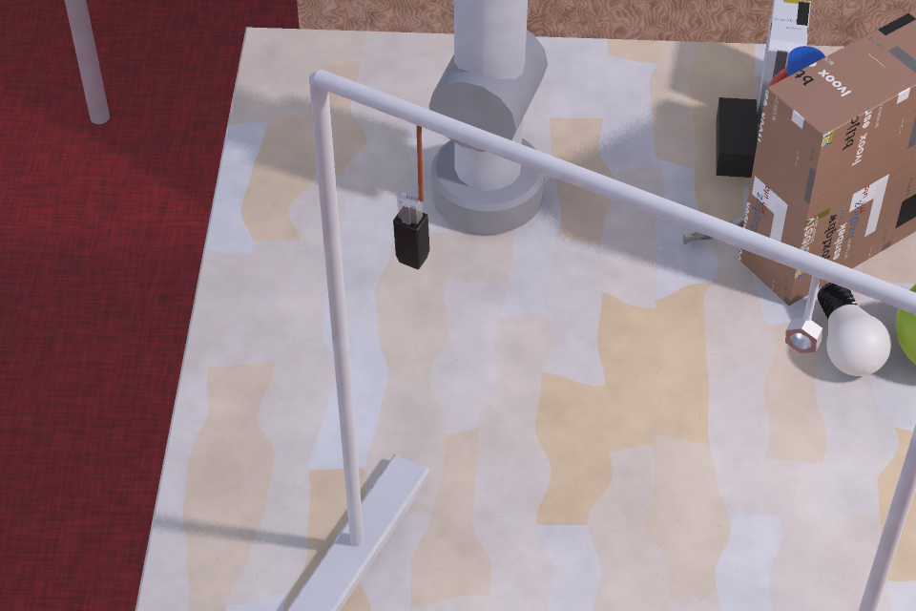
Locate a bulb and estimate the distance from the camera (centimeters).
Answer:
(853, 333), 139.8 centimeters

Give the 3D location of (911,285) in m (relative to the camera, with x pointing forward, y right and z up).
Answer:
(1.488, 0.363, 0.016)

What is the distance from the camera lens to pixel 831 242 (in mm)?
1446

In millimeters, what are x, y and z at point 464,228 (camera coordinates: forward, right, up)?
(1523, 5, 63)

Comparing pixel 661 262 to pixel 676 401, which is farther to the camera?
pixel 661 262

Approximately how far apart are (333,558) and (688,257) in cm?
40.2

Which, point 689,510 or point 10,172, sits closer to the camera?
point 689,510

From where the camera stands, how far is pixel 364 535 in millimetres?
1324

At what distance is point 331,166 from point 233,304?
471 millimetres

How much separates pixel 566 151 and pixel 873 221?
0.272 m

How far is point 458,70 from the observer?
1424mm

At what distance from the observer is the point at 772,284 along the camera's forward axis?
148.0 cm

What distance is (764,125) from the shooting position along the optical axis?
1.387m

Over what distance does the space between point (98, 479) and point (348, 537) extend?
1015mm

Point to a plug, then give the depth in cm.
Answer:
(411, 232), 101.9 cm

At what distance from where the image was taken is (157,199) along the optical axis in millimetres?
2573

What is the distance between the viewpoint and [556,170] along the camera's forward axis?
93.3 cm

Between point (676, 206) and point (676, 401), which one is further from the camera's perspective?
point (676, 401)

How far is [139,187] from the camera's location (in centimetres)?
258.8
